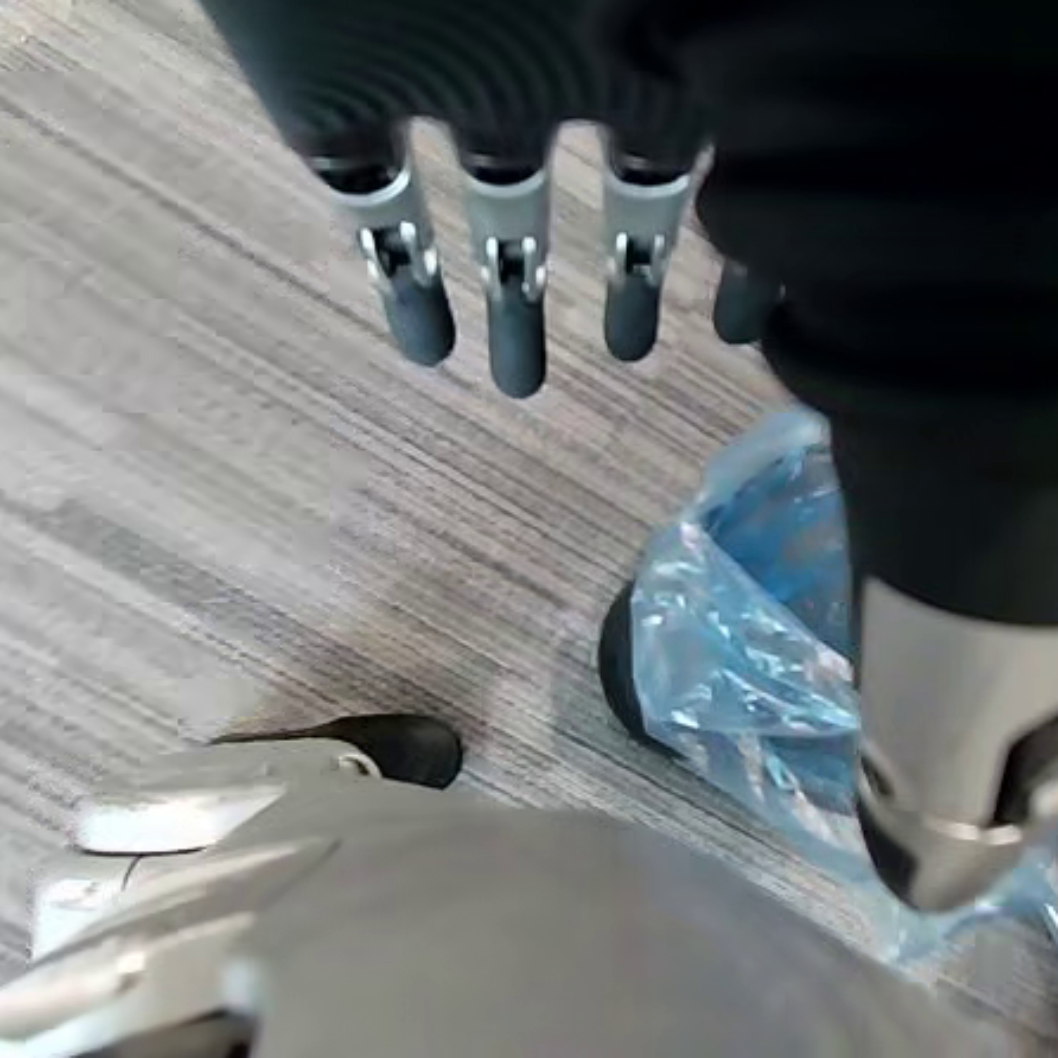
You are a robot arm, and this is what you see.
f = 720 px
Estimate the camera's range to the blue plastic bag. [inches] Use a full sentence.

The photo places the blue plastic bag at a depth of 12.6 inches.

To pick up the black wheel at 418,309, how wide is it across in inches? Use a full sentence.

The black wheel at 418,309 measures 0.5 inches across.

